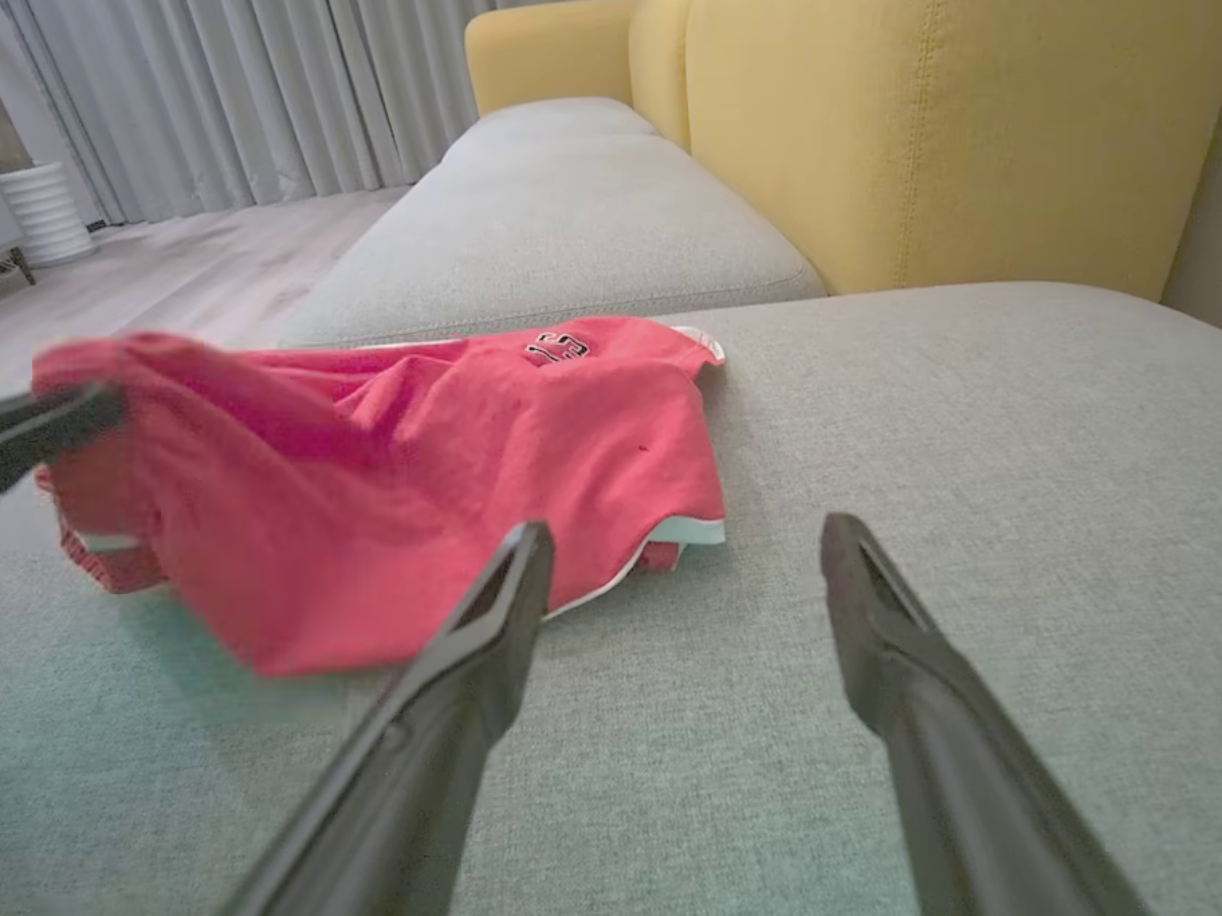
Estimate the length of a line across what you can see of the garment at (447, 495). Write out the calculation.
Physical size ≈ 20.7 cm
Edge pixels: (57, 508), (721, 487)
Size in pixels = √((721 − 57)² + (508 − 487)²) = 664 px
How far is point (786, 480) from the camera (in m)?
0.274
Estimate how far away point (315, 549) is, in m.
0.224
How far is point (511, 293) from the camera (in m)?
0.634
